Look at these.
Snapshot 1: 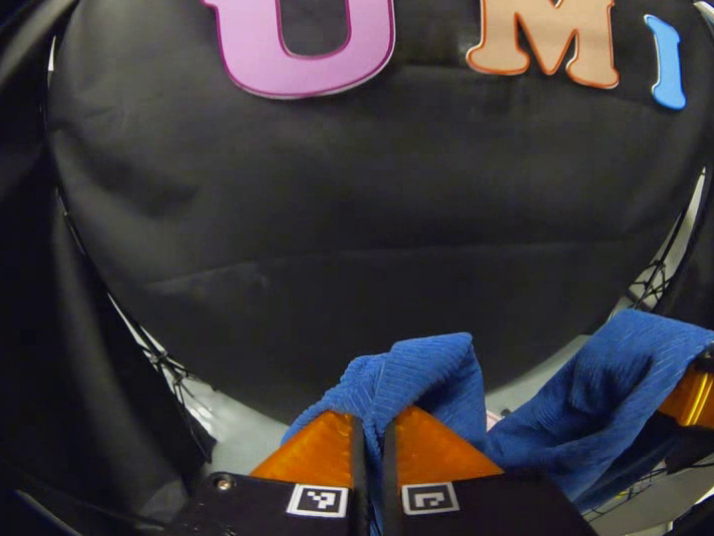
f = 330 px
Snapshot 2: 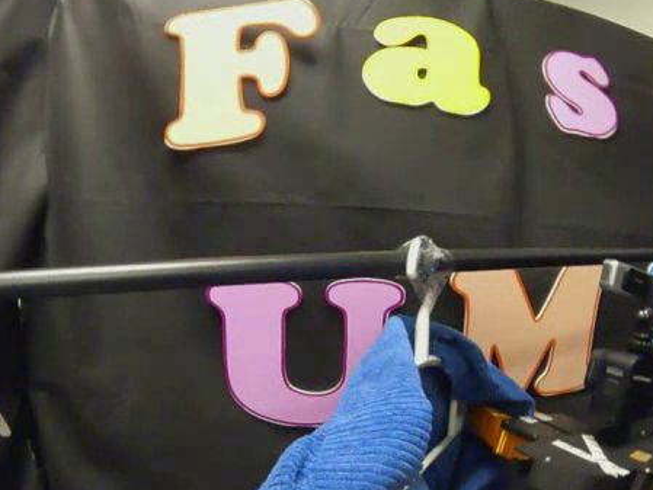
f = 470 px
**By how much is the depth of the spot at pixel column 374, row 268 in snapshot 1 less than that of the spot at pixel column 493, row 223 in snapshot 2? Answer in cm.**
21.0 centimetres

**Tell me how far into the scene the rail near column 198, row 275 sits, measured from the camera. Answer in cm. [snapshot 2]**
24.6 centimetres

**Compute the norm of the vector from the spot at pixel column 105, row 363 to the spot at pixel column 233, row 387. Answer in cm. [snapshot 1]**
31.9 centimetres

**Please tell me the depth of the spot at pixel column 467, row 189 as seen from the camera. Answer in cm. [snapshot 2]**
75.8 centimetres

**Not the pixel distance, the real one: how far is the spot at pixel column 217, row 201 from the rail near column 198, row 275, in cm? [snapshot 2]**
48.3 centimetres

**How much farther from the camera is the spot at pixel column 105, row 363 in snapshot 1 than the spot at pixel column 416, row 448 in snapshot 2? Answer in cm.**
34.2 centimetres

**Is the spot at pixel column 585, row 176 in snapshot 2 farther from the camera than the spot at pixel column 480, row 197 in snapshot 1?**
Yep

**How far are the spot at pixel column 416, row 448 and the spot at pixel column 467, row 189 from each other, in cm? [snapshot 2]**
68.8 centimetres

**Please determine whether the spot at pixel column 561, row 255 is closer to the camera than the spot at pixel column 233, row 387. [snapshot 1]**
Yep

